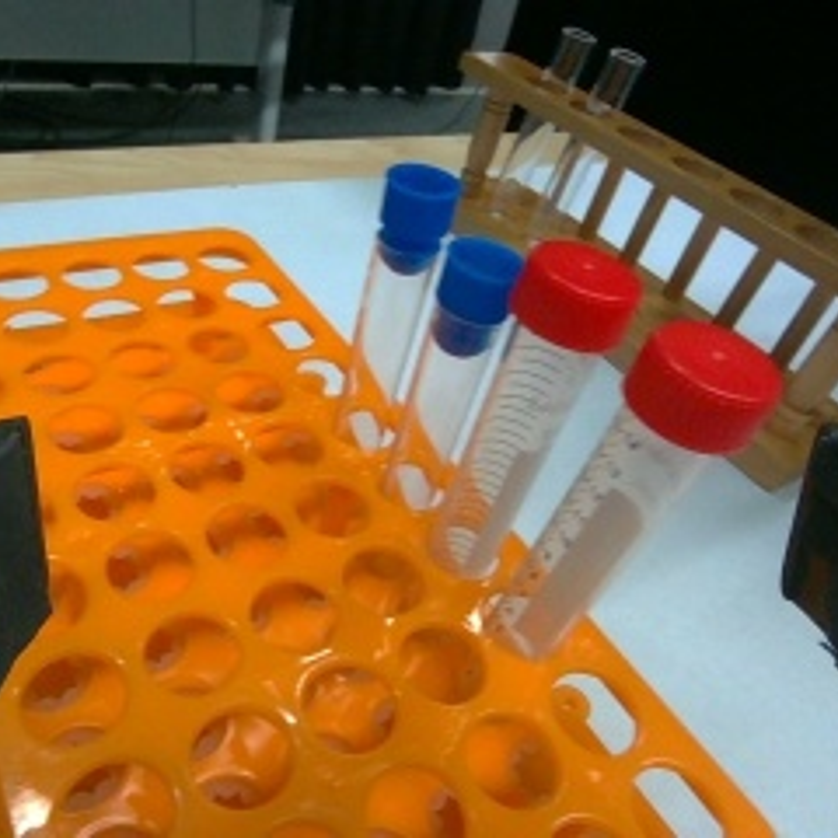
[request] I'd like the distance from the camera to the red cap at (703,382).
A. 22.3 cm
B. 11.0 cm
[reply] B. 11.0 cm
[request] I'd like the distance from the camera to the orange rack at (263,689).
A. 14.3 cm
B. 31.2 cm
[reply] A. 14.3 cm
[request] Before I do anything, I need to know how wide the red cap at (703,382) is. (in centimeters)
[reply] 2.0 cm
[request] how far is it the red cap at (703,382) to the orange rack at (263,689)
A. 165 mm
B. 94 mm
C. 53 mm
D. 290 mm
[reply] B. 94 mm
